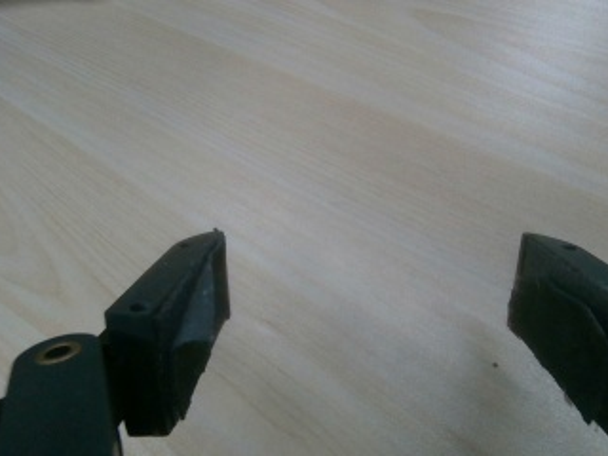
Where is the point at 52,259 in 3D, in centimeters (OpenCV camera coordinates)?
(-9.5, 1.2, 16.2)

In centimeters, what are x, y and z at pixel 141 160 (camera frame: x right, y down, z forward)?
(-6.8, -2.9, 18.0)

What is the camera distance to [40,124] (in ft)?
0.661

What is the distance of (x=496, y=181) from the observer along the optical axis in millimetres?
146

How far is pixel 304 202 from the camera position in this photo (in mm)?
155

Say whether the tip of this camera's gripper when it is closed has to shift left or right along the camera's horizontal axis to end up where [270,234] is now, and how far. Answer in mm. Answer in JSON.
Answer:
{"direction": "left", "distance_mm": 28}

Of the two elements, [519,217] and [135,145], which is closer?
[519,217]

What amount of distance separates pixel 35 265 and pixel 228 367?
89 millimetres

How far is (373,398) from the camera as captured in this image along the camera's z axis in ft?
0.388

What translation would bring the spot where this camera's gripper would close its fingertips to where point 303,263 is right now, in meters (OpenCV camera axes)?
(-0.017, 0.006, 0.032)

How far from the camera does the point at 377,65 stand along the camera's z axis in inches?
7.30

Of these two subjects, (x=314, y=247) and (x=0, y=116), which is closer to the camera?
(x=314, y=247)

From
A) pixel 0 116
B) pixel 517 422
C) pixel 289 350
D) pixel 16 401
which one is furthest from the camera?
pixel 0 116

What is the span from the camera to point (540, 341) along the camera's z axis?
0.085m

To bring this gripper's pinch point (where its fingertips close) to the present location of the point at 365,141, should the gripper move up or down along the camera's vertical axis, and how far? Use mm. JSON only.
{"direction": "up", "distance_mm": 41}

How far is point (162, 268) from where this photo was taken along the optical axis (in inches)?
2.99

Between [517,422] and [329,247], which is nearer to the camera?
[517,422]

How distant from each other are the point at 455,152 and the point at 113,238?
0.135 metres

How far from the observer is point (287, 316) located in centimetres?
13.5

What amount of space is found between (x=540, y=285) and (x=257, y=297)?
0.086 metres

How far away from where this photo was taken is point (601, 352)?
0.224ft

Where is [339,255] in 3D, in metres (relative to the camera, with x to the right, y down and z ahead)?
(0.012, 0.010, 0.142)

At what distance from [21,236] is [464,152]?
0.578ft

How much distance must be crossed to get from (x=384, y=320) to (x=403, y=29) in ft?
0.468

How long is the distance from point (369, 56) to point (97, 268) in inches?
5.73

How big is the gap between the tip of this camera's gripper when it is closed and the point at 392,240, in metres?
0.034

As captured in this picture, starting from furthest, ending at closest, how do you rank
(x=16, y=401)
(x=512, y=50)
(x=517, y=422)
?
(x=512, y=50) > (x=517, y=422) > (x=16, y=401)
